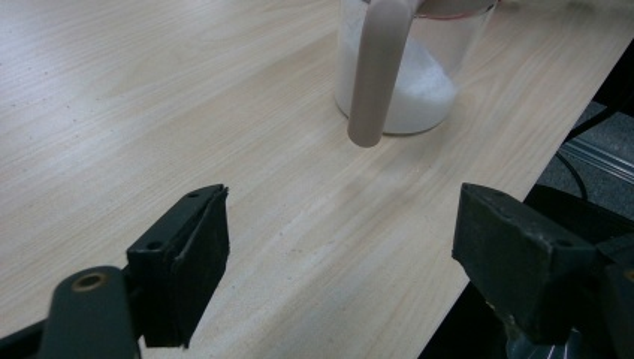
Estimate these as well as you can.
- What's the distance to the jar located at column 414, row 83 from the camera position? Roughly is fine.
- 18cm
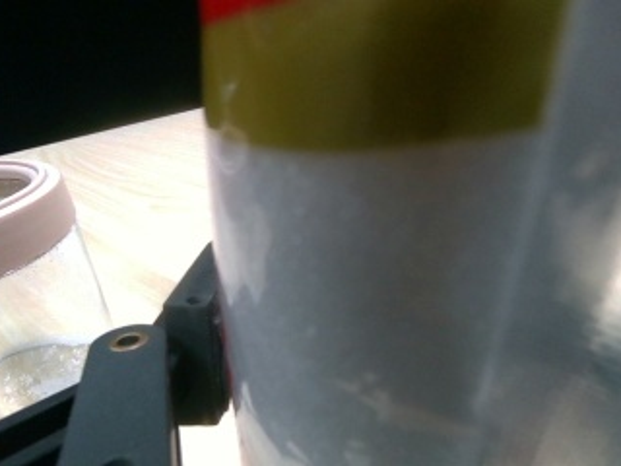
- What's the distance to point column 208, row 445 from the camera position? Roughly is fine.
- 16cm
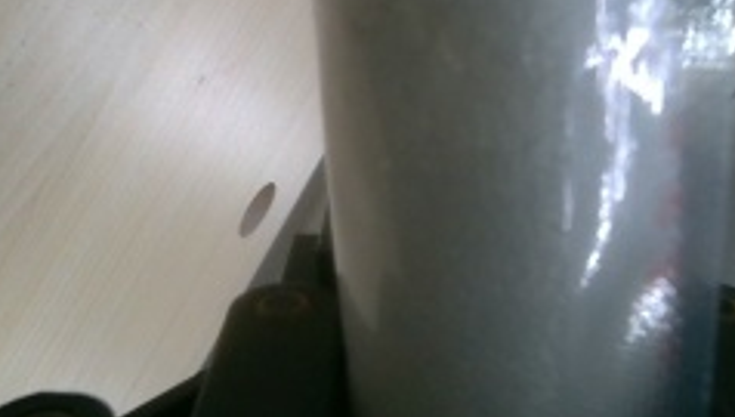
- What's the distance to the bag located at column 517, row 140 from the camera position? Roughly is fine.
- 6cm
